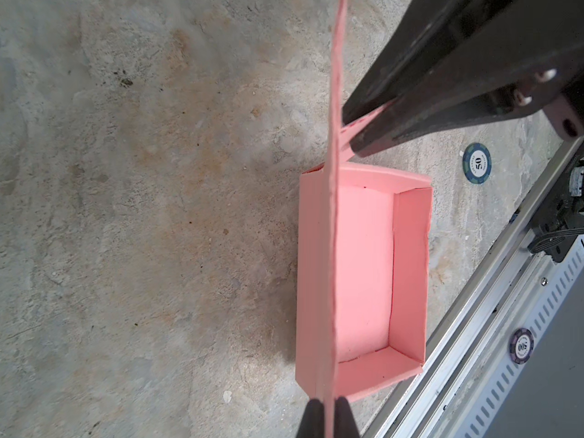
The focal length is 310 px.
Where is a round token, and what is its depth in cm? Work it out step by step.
Location: (521, 347)
Opposite edges: (521, 328), (521, 363)
Size in the image = 363 − 328 = 35 px
Real size ≈ 4.1 cm
Distance = focal length × real size ÷ size in the image = 310 × 4.1 ÷ 35 = 36.3 cm
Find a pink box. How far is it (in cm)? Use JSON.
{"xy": [386, 198], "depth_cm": 27.2}
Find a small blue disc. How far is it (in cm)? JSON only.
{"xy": [478, 159], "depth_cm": 32.9}
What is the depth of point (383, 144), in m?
0.121
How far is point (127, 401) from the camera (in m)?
0.210
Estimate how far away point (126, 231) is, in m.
0.204
